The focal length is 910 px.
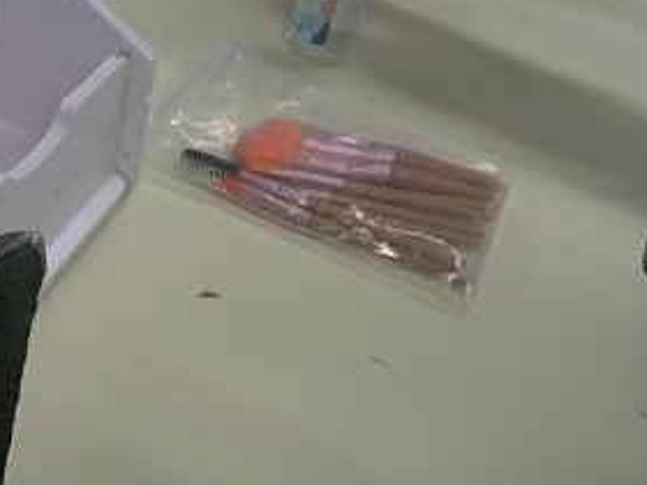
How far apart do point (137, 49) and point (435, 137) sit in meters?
0.16

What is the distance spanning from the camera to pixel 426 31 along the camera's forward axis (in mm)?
467

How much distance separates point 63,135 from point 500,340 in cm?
16.9

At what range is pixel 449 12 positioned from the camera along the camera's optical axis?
48.6 centimetres

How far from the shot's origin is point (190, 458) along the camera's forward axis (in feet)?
0.90

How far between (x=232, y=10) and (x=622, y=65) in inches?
8.25

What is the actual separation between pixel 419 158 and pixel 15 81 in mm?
171

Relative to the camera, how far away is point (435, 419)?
30.3 cm

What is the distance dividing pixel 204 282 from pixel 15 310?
232 millimetres

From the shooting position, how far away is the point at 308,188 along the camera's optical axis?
361 millimetres

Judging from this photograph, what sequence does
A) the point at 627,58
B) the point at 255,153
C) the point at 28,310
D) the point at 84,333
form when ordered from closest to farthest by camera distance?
the point at 28,310 → the point at 84,333 → the point at 255,153 → the point at 627,58

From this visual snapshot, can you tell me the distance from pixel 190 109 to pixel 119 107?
8.6 centimetres

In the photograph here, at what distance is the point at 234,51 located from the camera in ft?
1.35

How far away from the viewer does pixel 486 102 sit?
433 millimetres

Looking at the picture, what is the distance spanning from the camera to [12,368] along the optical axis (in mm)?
88

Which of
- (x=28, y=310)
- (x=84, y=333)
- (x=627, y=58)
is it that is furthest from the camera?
(x=627, y=58)

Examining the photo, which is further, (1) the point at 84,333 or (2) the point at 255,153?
(2) the point at 255,153

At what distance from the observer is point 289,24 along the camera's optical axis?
17.30 inches

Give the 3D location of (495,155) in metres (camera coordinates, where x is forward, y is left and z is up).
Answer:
(0.405, -0.075, 0.039)

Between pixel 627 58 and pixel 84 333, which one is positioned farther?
pixel 627 58

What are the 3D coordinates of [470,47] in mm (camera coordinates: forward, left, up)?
(466, -75, 100)

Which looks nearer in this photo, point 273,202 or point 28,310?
point 28,310

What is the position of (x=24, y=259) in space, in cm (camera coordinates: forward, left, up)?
(9.1, 3.0, -0.2)
